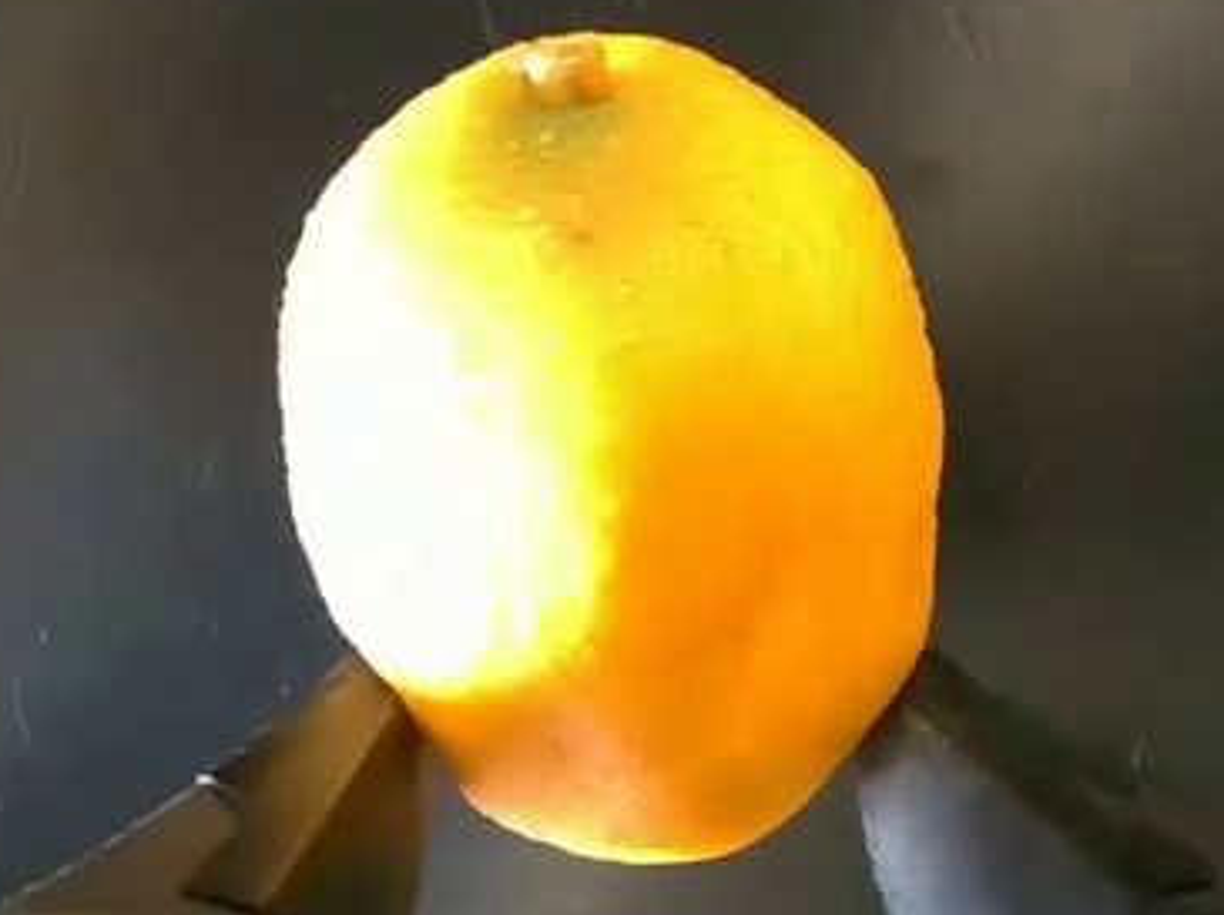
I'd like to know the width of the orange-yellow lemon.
5.2 cm
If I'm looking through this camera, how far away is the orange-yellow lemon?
7.2 cm
